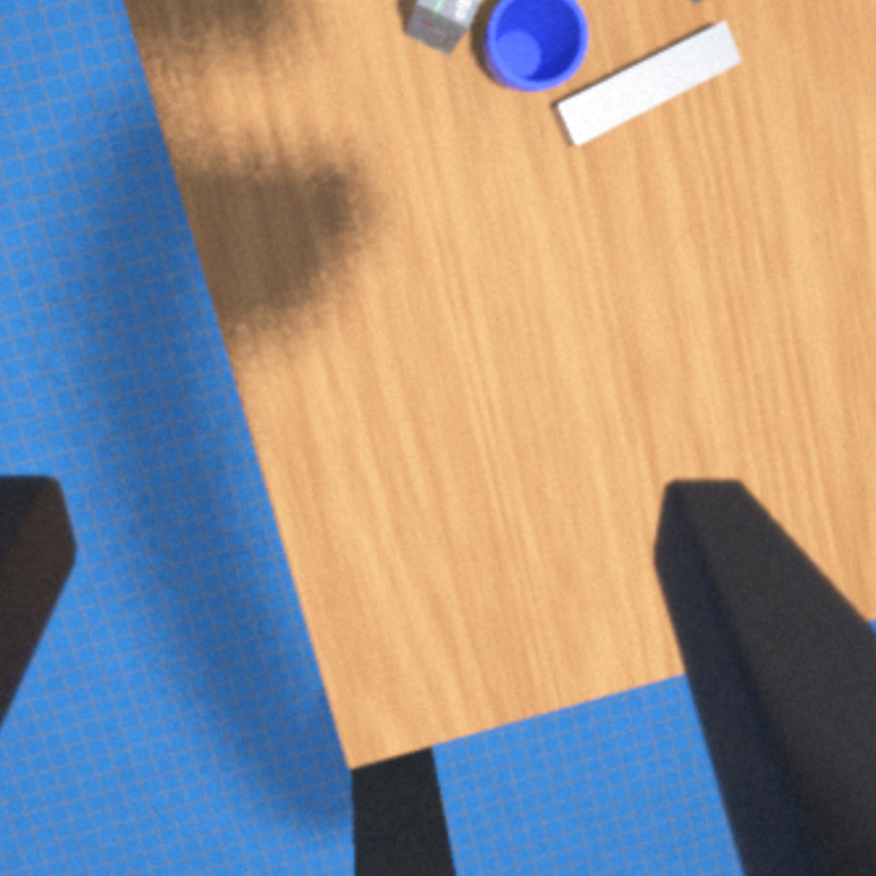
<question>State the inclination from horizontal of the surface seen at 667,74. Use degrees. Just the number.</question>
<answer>0</answer>
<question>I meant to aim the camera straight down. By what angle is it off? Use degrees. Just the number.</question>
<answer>15</answer>
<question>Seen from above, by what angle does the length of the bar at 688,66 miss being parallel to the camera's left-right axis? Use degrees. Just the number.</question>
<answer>26</answer>
